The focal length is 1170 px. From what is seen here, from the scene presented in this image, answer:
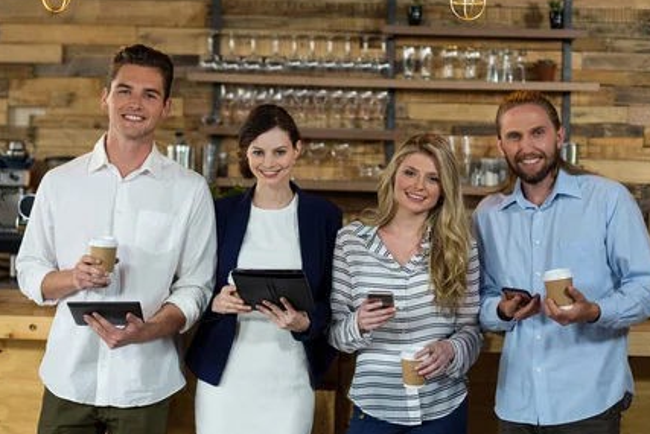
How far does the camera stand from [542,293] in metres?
3.00

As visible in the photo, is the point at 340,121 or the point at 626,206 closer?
the point at 626,206

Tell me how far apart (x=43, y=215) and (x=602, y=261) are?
1445 millimetres

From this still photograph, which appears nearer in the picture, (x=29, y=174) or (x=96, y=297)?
(x=96, y=297)

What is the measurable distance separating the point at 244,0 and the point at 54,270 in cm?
367

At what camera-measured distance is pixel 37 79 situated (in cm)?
649

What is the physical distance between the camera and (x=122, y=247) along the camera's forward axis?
3.04m

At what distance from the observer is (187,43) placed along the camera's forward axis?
21.1 ft

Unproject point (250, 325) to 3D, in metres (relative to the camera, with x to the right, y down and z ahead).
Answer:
(-0.20, 0.28, 3.08)

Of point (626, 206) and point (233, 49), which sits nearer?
point (626, 206)

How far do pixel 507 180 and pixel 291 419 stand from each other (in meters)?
0.86

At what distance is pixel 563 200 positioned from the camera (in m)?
3.03

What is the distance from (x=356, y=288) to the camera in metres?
3.01

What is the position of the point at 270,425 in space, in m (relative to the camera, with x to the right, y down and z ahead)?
(-0.14, 0.55, 3.08)

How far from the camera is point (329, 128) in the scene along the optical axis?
20.3 feet

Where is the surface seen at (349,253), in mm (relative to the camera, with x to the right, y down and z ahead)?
(63, 94, 3036)

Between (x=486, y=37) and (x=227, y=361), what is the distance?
12.3ft

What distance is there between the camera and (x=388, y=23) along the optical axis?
6342mm

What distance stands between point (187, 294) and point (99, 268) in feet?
0.91

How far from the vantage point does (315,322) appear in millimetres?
3011

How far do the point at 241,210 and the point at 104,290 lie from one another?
413mm
